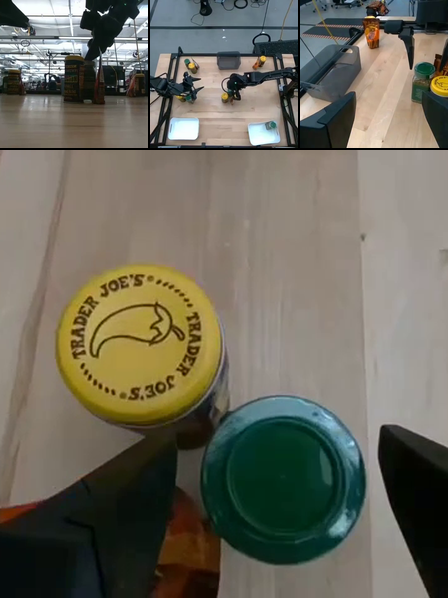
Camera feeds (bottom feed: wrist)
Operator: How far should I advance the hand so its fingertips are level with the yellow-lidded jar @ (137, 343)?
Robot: It's 17 mm.
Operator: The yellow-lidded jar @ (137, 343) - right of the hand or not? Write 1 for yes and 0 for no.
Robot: 0
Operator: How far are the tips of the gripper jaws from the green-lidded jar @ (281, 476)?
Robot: The green-lidded jar @ (281, 476) is 9 mm away.
